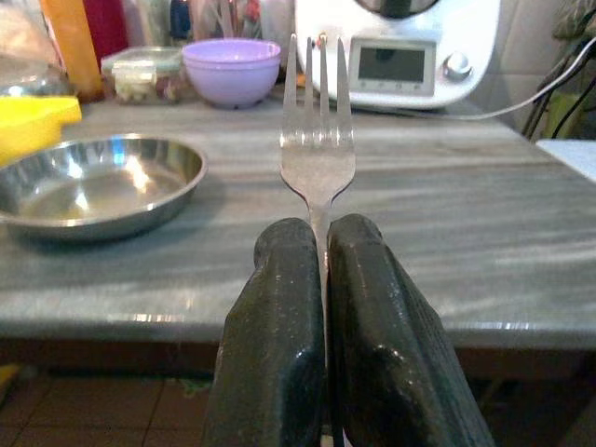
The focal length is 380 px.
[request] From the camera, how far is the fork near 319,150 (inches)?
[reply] Approximately 5.2 inches.
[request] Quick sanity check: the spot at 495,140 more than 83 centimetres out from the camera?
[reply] No.
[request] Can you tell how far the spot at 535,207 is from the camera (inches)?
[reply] Approximately 12.9 inches.
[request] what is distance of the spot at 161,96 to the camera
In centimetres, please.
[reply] Approximately 55.5 centimetres.
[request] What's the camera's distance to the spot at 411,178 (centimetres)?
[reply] Approximately 37.0 centimetres.
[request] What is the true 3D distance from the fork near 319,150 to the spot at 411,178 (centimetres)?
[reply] Approximately 25.9 centimetres.
